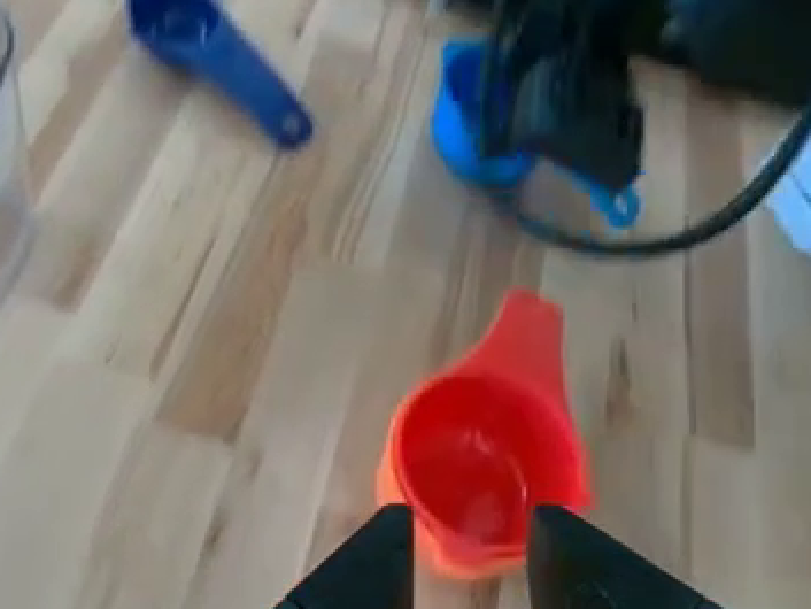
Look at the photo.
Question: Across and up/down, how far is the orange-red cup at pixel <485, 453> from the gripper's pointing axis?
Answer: You'd move 2.4 cm right and 8.3 cm down.

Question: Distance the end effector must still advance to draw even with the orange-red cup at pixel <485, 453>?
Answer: That'd be 22.5 cm.

